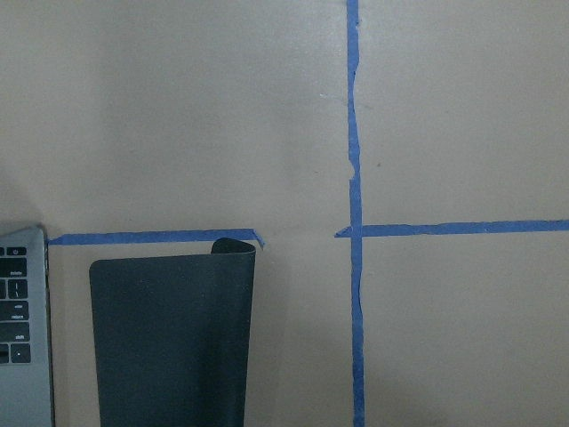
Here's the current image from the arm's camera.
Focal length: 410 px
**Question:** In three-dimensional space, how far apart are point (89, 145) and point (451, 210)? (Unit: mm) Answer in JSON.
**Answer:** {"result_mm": 317}

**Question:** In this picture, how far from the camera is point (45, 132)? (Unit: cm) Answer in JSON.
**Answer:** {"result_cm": 35}

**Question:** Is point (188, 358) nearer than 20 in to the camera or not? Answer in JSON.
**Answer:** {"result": true}

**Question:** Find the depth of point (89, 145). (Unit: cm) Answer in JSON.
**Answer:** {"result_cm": 35}

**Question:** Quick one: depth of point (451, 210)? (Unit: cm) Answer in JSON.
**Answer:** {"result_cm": 36}

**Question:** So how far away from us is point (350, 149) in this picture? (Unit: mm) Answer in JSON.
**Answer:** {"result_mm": 354}

